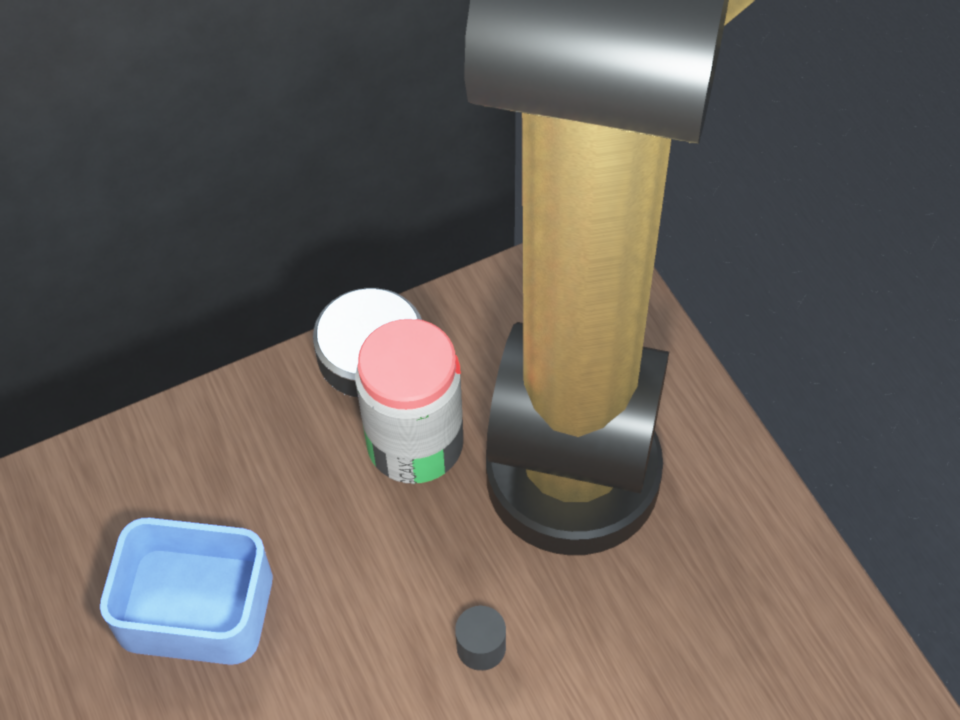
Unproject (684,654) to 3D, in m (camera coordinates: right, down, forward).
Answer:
(0.142, 0.204, 1.024)

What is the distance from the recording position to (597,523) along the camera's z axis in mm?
1040

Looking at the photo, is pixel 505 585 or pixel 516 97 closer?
pixel 516 97

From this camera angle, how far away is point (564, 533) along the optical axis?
1.038 m

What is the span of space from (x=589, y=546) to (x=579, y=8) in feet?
1.673

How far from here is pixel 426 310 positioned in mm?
1181

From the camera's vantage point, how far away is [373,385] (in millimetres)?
1002

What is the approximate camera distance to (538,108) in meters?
0.665

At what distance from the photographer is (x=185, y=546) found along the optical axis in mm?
1056

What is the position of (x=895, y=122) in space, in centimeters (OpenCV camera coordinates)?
(58.6, -33.5, 208.8)

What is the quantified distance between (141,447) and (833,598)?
521mm

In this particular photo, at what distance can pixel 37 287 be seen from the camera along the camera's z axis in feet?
4.218

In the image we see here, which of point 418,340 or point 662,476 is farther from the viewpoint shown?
point 662,476

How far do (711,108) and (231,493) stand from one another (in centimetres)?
122.2

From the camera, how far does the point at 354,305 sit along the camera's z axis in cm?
114.2

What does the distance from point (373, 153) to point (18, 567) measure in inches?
19.78

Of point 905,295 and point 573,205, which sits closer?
point 573,205
